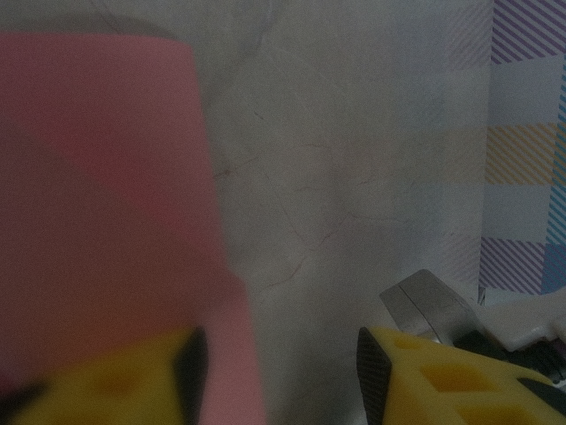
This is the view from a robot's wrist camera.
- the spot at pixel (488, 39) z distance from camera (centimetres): 42
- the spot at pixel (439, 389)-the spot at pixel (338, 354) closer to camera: spot at pixel (439, 389)
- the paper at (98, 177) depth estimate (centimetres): 8
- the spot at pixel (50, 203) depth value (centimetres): 7
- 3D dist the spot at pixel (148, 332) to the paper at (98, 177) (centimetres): 4
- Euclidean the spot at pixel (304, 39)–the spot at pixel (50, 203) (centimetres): 10
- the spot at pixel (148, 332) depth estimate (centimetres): 9
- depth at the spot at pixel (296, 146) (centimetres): 13
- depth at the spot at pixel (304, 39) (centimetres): 13
